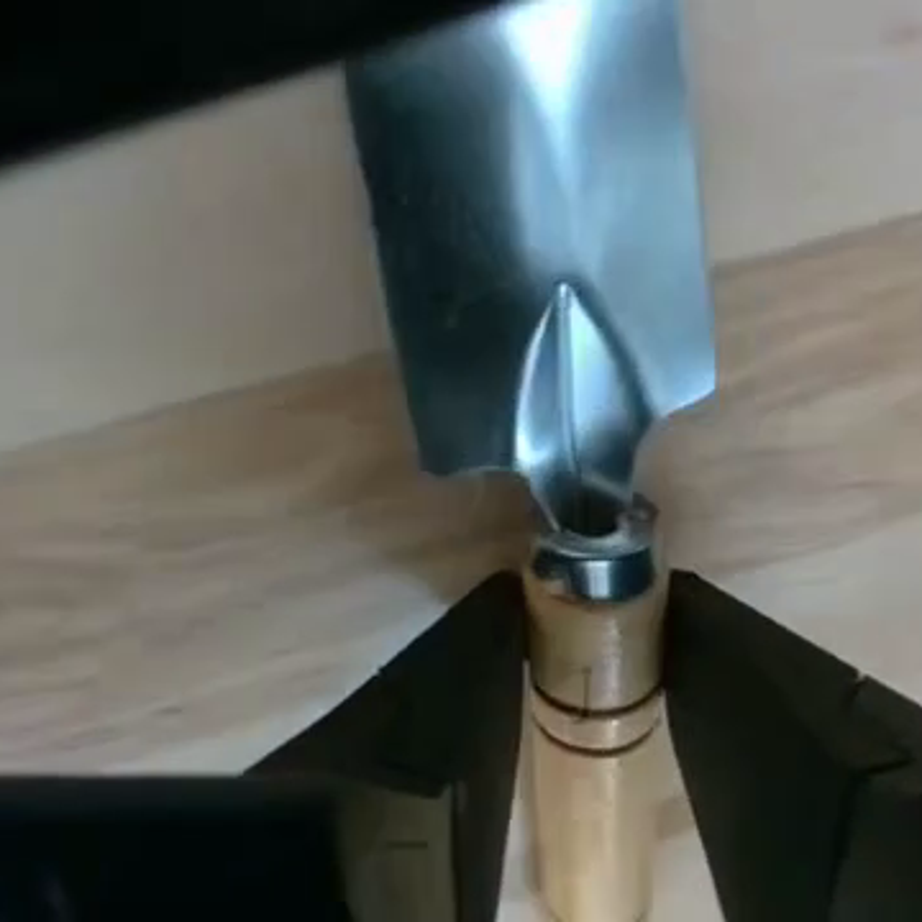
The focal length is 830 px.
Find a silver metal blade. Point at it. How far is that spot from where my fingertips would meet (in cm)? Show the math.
Where the fingertips would meet: pixel (592, 614), depth ≈ 11.0 cm
Silver metal blade: pixel (518, 113), depth ≈ 7.3 cm
Forward = object depth − fingertip depth = 7.3 − 11.0 = -3.7 cm
Right of the fingertips ≈ -1.0 cm
Down from the fingertips ≈ -5.0 cm
Distance = √(forward² + right² + down²) = √((-3.7)² + (-1.0)² + (-5.0)²) = 6.3 cm
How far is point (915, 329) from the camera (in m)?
0.092
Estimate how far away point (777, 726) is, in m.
0.071
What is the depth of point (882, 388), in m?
0.095
